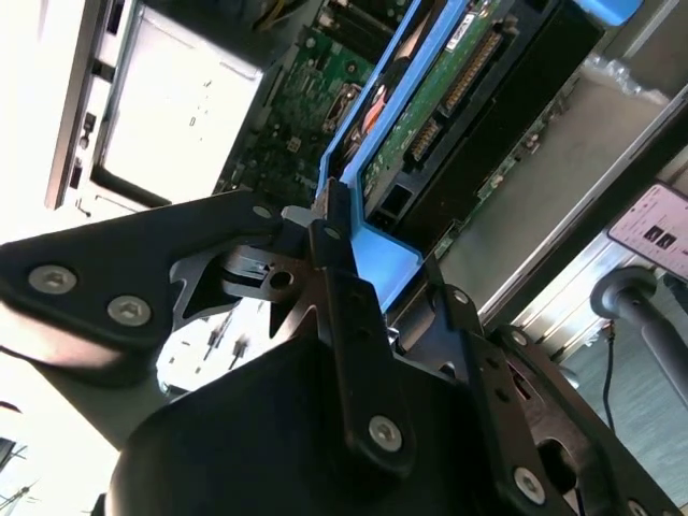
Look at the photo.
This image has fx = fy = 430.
Is it the surface at (x=392, y=291) or the surface at (x=684, y=357) that's farther from the camera? the surface at (x=684, y=357)
How far into the scene is the surface at (x=553, y=215), counting from the camera? (in centimetres) ~32.8 centimeters
From where the camera stands, is the surface at (x=309, y=91) or the surface at (x=616, y=421) closer? the surface at (x=309, y=91)
Guess how far the surface at (x=503, y=474) is from the lens. (in centimetres) ~6.7 centimeters
does the surface at (x=148, y=225) exceed 20 centimeters in distance from the camera no
